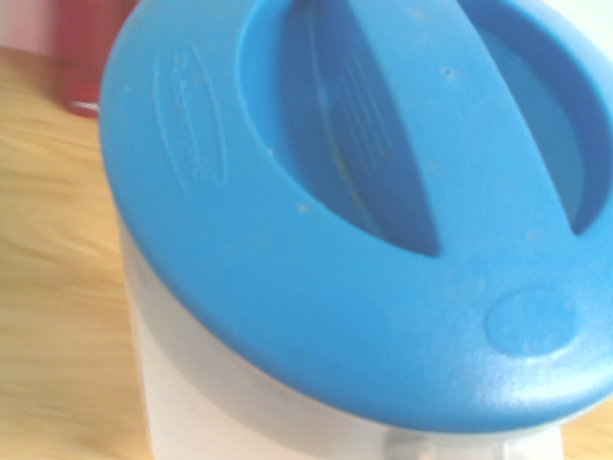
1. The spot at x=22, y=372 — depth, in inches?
14.4 inches
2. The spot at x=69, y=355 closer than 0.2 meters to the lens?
No
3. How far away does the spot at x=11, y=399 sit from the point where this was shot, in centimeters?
35.4 centimeters
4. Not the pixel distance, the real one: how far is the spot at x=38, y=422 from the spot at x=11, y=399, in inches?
0.9 inches
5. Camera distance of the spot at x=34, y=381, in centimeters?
36.4 centimeters
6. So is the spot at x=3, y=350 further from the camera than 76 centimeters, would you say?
No
